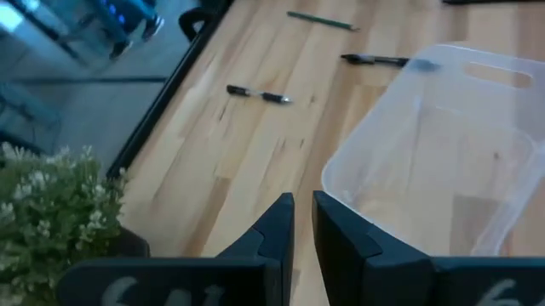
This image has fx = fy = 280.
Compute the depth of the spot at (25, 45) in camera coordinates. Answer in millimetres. 3900mm
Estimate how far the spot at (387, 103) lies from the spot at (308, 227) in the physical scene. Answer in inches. 7.5in
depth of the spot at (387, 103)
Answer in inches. 14.2in
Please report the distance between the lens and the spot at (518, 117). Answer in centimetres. 29.1cm
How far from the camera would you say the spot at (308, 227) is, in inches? 12.5in
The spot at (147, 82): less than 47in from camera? No
